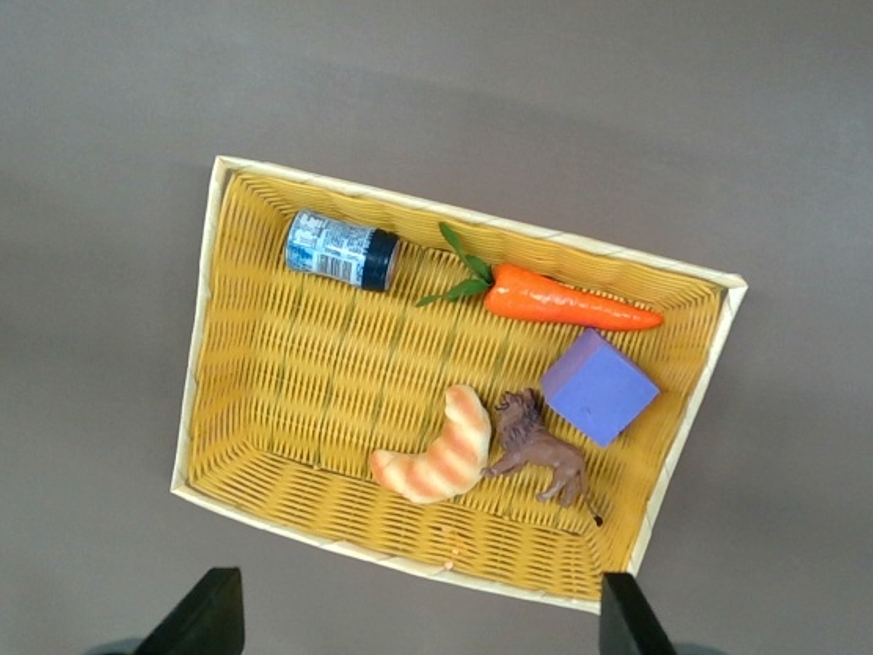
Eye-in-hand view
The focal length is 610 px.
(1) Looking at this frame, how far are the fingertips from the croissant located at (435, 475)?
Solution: about 34.8 cm
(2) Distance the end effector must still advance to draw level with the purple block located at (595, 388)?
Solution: about 29.0 cm
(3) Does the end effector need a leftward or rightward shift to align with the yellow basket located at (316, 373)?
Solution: left
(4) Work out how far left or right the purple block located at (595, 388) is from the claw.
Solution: 10.8 cm right
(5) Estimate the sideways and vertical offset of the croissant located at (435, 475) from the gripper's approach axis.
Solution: 1.4 cm left, then 7.3 cm down
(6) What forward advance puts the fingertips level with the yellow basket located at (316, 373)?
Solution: about 37.3 cm
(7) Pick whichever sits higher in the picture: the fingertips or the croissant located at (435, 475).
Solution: the croissant located at (435, 475)
